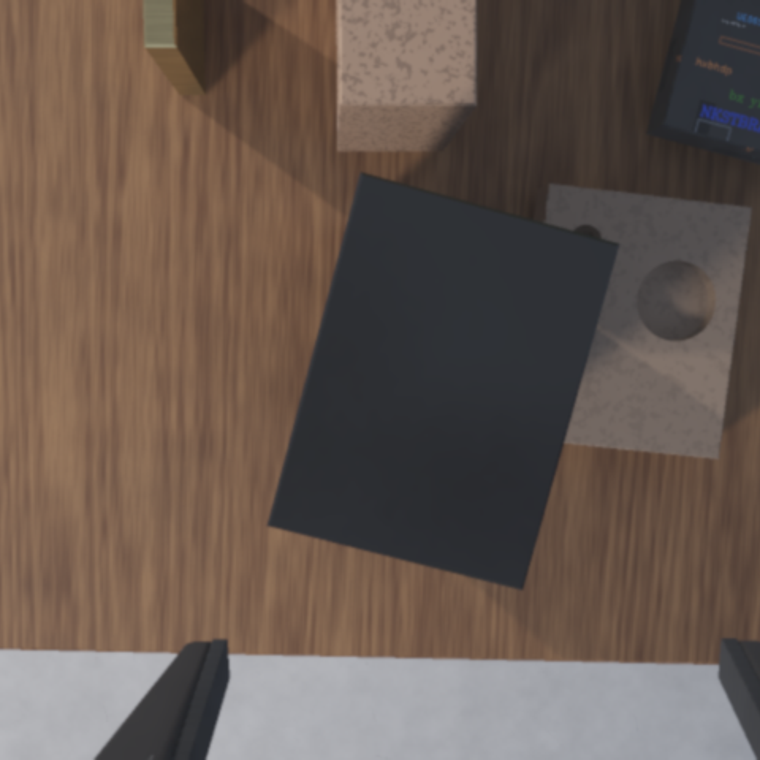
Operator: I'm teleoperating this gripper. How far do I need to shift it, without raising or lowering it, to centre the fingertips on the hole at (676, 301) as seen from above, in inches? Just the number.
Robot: 5.2
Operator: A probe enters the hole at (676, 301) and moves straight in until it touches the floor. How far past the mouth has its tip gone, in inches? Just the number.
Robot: 0.3
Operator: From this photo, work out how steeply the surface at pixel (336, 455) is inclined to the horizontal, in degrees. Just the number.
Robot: 0
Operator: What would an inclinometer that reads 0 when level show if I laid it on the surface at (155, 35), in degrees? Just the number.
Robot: 1
